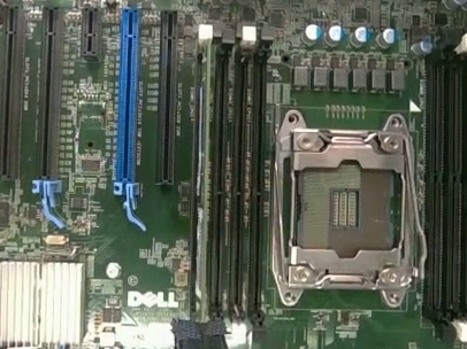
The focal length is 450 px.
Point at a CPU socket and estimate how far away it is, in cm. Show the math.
Location: (347, 233)
Edges: (348, 288), (350, 129)
Size in the image = √((350 - 348)² + (288 - 129)²) = 159 px
Actual size ≈ 8.5 cm
Depth = focal length · actual size / size in the image = 450 · 8.5 / 159 = 24.1 cm
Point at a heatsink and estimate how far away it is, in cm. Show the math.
Location: (38, 296)
Edges: (37, 347), (39, 262)
Size in the image = √((39 - 37)² + (347 - 262)²) = 85 px
Actual size ≈ 4.3 cm
Depth = focal length · actual size / size in the image = 450 · 4.3 / 85 = 22.8 cm
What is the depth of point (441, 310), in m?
0.239
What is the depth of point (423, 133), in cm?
24.9
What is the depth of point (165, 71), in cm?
24.0
